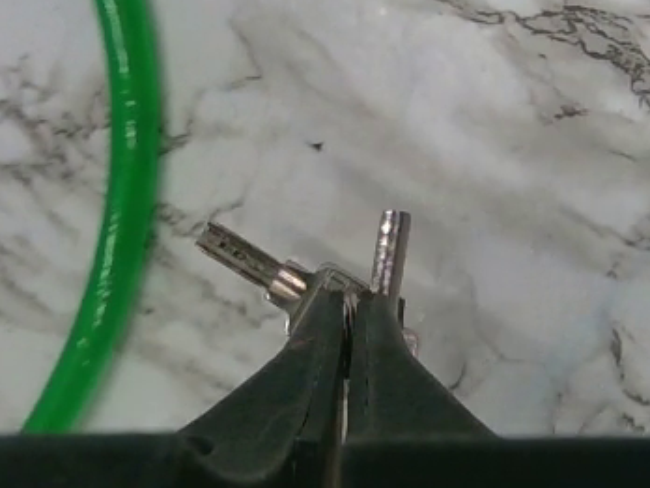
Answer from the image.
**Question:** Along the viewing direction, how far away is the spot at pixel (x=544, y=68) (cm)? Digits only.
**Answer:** 18.4

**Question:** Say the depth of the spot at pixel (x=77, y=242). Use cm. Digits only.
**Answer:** 22.1

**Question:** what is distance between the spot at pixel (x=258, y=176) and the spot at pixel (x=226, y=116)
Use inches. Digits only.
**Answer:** 0.7

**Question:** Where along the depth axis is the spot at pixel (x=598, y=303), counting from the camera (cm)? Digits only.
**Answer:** 19.1

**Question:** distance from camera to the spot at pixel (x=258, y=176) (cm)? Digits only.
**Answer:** 20.6

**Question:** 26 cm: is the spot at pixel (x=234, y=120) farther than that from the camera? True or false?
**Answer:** False

